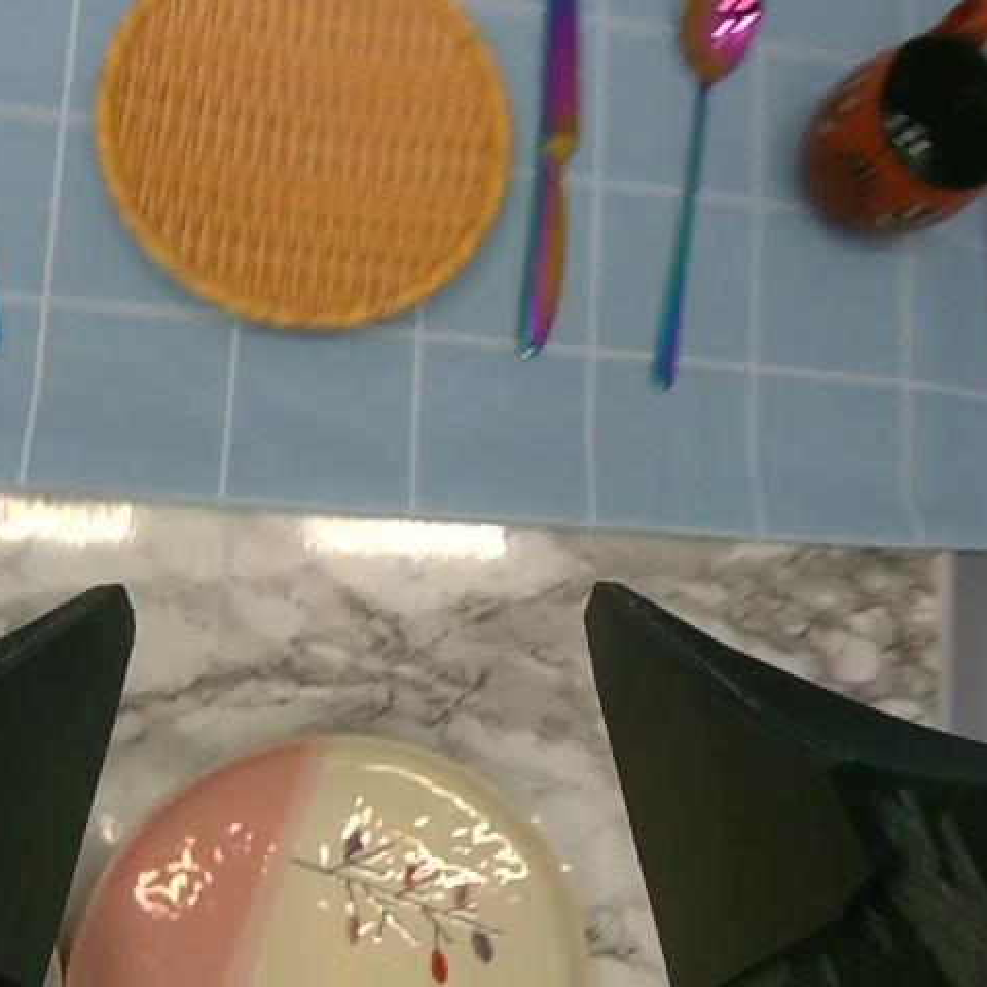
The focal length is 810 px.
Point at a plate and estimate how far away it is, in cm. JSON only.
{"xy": [321, 862], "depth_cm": 32.9}
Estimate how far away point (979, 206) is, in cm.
42.3
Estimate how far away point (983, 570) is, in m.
0.417
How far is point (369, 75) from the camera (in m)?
0.361
